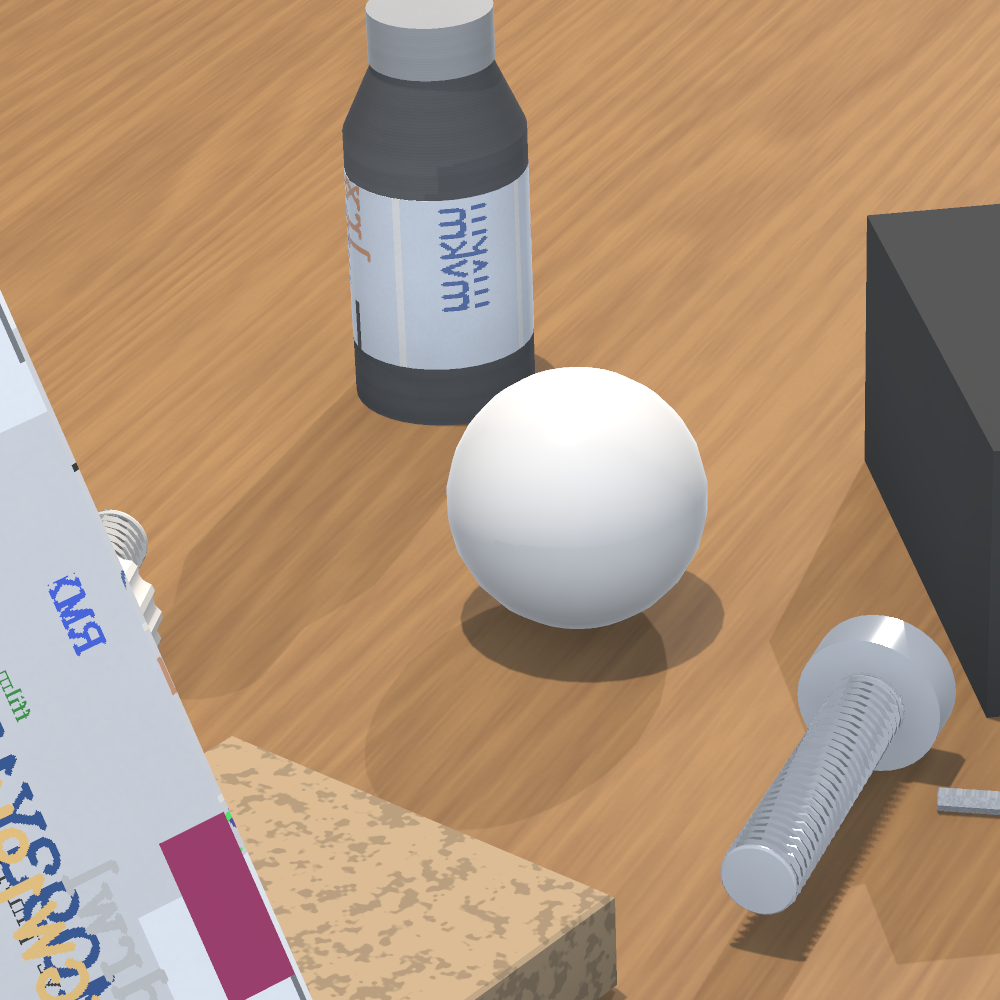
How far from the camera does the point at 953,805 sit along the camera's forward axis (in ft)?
2.693

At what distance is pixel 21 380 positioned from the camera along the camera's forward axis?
1.514 feet

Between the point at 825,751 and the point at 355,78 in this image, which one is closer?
the point at 825,751

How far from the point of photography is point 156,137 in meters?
1.145

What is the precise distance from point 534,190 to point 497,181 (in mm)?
146

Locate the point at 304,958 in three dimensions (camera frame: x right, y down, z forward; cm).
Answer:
(-3.6, 8.4, 74.7)

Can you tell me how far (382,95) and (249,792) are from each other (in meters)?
0.218

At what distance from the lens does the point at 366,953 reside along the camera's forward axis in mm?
748

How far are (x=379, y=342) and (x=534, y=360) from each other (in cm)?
4.2

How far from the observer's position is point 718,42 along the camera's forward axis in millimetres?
1194

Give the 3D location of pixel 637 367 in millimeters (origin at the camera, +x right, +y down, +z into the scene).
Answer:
(34, -33, 1006)

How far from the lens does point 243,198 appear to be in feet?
3.627

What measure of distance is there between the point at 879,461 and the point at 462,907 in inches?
8.71

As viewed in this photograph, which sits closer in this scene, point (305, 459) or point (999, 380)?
point (999, 380)

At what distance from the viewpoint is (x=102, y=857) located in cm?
46.7

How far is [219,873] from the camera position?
0.471 metres

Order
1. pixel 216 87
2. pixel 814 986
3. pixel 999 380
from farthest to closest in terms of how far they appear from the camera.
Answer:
pixel 216 87 > pixel 999 380 > pixel 814 986
